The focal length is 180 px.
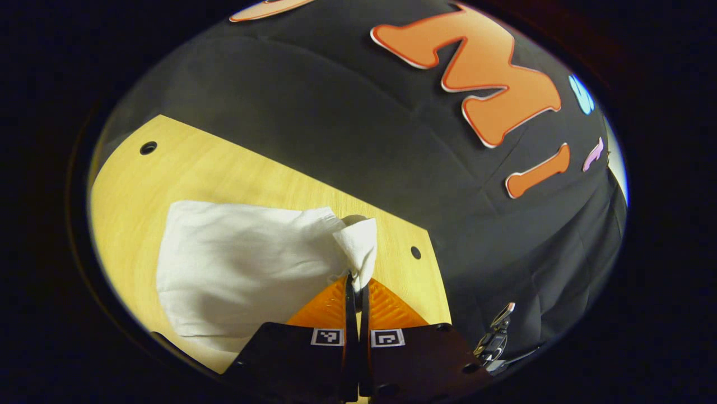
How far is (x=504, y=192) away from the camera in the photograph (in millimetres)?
403

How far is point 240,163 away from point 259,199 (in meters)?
0.118

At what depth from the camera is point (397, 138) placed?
1.088 ft

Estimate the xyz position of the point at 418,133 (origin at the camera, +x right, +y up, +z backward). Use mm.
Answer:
(122, 163, -318)

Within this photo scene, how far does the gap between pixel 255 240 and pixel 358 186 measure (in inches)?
11.67

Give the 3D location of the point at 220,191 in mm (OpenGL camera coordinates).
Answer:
(-268, 31, -273)

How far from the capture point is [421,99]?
0.256 metres

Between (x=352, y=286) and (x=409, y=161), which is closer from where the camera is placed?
(x=352, y=286)

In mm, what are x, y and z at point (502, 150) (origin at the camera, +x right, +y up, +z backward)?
(346, 150, -306)

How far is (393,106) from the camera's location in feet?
0.906

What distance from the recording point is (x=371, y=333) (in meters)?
0.063

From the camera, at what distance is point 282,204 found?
0.355 meters

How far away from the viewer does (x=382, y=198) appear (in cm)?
49.2

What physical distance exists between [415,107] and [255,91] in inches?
12.27

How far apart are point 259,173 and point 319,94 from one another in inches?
9.17

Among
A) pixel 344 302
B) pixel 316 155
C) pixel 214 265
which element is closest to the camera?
pixel 344 302

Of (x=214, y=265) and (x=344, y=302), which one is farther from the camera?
(x=214, y=265)

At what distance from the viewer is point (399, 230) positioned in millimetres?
551

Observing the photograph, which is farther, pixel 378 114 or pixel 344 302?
pixel 378 114

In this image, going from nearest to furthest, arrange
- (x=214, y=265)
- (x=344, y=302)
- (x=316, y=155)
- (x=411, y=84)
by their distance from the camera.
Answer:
1. (x=344, y=302)
2. (x=214, y=265)
3. (x=411, y=84)
4. (x=316, y=155)

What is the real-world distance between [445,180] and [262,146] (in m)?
0.457

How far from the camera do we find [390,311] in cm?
9.0

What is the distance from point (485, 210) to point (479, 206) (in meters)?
0.041
